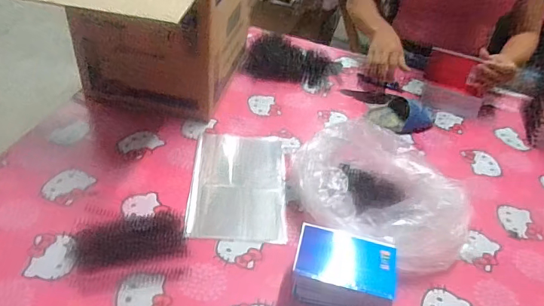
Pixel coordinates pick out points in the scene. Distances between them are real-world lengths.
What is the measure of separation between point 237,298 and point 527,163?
718mm

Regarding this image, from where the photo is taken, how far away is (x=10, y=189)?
74.6 cm

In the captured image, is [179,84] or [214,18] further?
[179,84]

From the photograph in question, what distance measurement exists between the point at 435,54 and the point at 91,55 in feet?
2.57

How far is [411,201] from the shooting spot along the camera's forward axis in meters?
0.70

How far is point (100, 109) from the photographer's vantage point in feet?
3.04

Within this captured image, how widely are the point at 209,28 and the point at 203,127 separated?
213 millimetres

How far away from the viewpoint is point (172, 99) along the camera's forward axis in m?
0.95

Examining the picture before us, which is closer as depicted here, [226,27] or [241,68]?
[226,27]

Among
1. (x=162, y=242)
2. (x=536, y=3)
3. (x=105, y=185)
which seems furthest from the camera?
(x=536, y=3)

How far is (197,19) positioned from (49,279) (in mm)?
488

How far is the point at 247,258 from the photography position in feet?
2.23

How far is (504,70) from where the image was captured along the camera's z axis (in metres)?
0.98

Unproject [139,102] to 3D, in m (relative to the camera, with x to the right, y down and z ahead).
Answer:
(-0.288, -0.109, 0.939)

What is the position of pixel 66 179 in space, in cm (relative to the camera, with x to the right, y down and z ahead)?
(-36.6, 4.6, 77.2)

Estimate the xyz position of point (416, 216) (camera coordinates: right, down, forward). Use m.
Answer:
(0.222, 0.098, 0.665)

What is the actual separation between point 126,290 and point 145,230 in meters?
0.11

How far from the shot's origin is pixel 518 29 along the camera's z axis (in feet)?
3.83

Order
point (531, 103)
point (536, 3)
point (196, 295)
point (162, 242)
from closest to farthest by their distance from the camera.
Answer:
1. point (196, 295)
2. point (162, 242)
3. point (531, 103)
4. point (536, 3)

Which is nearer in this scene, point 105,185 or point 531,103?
point 105,185

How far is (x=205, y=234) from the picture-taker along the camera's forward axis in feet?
2.31

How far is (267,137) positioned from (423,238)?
15.43 inches

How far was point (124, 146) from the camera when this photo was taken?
858 millimetres
